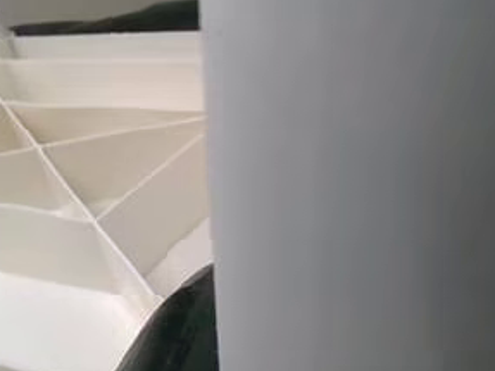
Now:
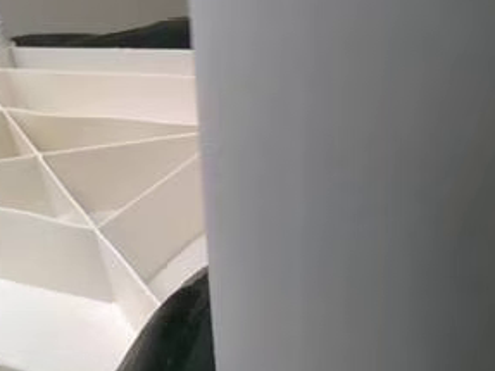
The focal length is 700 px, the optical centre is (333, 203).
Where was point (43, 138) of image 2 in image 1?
[43, 130]
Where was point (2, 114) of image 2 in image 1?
[2, 107]
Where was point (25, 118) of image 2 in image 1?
[24, 110]
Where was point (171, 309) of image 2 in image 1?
on the gripper
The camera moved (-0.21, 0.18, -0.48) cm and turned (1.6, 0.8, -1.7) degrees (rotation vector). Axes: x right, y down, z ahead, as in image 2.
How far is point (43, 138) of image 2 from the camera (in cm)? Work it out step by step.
In image 1: (43, 130)
Lens distortion: small
Corrected for the turn = (43, 130) rotated by (-1.6, -0.8, 1.7) degrees = (34, 141)
Parallax in x = 34 - 43 = -9 px, too small to triangulate
Depth by eye ≈ 37.1 cm
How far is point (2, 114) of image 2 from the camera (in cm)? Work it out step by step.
In image 1: (2, 107)
Lens distortion: small
Corrected for the turn = (2, 107) rotated by (-1.6, -0.8, 1.7) degrees = (-6, 116)
Parallax in x = -6 - 2 = -8 px, too small to triangulate
Depth by eye ≈ 39.0 cm
